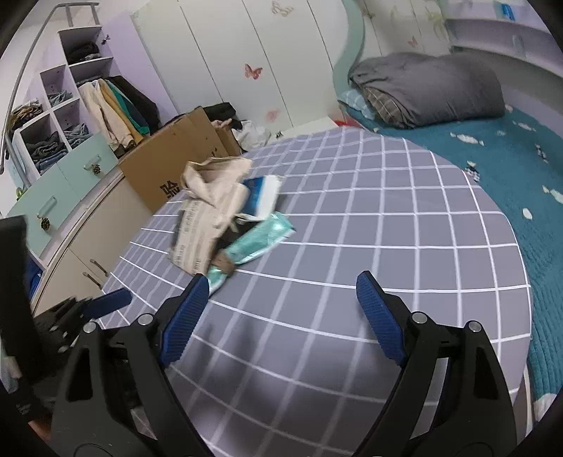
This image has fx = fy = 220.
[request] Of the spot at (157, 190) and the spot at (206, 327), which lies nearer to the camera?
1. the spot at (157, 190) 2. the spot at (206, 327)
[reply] 2
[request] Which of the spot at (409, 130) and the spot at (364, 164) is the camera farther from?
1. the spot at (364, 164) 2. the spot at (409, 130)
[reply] 2
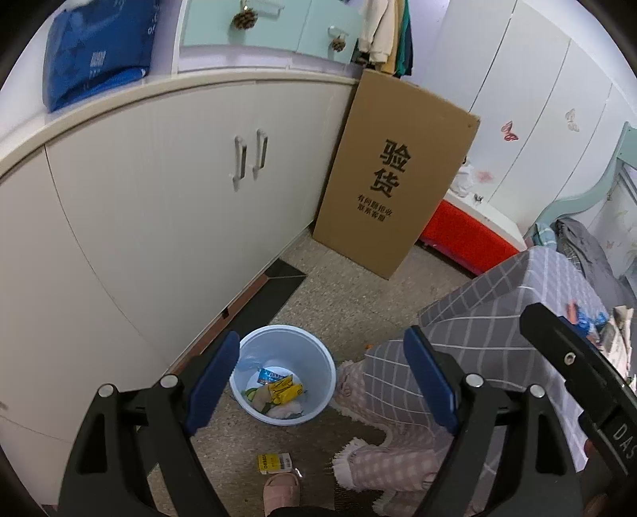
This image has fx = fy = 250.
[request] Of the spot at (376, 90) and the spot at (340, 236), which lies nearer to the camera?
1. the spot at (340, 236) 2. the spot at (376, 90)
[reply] 2
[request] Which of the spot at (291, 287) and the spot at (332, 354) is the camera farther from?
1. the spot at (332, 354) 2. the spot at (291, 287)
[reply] 2
